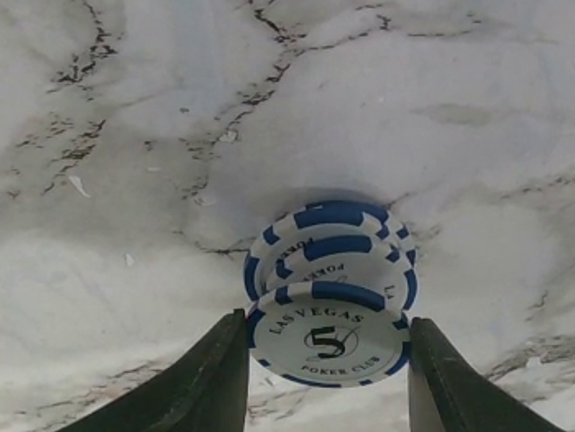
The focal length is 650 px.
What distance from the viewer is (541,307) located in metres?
0.203

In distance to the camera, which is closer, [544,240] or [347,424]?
[544,240]

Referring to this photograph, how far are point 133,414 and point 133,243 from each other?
0.081 metres

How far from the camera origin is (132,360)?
19.6cm

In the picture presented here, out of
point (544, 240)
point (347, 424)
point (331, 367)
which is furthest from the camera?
point (347, 424)

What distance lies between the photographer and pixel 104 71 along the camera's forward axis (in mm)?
135

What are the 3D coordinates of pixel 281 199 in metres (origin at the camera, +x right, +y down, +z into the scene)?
(-0.001, -0.004, 0.162)

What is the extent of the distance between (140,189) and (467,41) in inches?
3.20

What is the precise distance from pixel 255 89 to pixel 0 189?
0.202ft

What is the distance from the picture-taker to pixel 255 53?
0.444 ft

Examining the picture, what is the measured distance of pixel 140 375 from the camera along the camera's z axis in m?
0.201

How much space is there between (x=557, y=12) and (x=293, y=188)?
0.072 metres

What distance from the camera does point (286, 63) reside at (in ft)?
0.451

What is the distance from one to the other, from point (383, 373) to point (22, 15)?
109mm

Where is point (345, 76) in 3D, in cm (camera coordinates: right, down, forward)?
(1.3, -3.0, 14.1)

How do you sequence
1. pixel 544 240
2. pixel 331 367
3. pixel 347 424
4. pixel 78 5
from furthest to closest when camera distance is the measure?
pixel 347 424
pixel 544 240
pixel 331 367
pixel 78 5

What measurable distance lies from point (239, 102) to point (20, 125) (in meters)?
0.045

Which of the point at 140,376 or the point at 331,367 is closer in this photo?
the point at 331,367

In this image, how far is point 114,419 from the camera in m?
0.088

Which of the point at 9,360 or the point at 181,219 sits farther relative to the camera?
the point at 9,360

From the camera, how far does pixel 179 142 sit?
14.8 centimetres

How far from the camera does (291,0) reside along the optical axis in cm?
12.9

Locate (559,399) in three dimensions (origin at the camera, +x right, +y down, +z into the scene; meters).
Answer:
(0.109, 0.074, 0.245)
